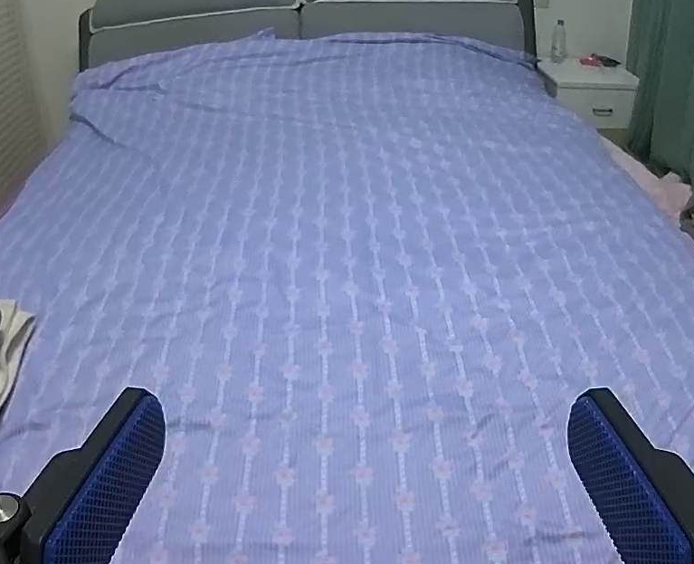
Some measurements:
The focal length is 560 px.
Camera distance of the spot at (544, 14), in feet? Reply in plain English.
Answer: Close to 7.2 ft.
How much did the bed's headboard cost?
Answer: Can't tell from the photo
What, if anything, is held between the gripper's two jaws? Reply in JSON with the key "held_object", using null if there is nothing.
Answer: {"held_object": null}
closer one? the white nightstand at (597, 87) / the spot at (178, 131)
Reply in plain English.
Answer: The spot at (178, 131).
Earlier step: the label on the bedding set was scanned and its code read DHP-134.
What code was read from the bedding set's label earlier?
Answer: DHP-134
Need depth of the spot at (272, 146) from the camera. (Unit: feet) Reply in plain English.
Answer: The spot at (272, 146) sits about 4.6 ft away.
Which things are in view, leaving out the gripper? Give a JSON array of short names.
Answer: ["bed", "purple patterned sheet", "grey headboard", "white nightstand", "clear bottle", "small red item", "green curtain", "pink fabric", "off-white cloth"]
